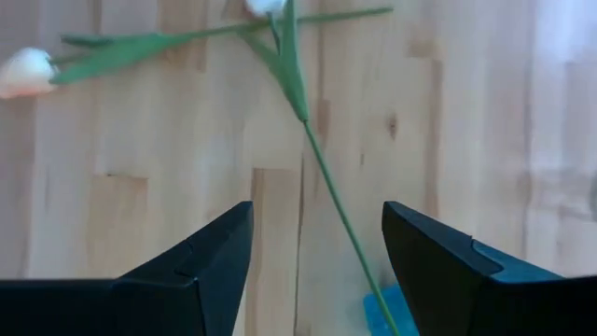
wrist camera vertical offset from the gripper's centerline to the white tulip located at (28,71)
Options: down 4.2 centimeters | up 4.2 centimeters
up 4.2 centimeters
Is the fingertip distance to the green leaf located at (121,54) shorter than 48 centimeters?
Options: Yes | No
Yes
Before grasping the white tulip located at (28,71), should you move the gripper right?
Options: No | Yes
No
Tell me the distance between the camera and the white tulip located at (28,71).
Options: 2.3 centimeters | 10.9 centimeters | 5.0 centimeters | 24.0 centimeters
24.0 centimeters
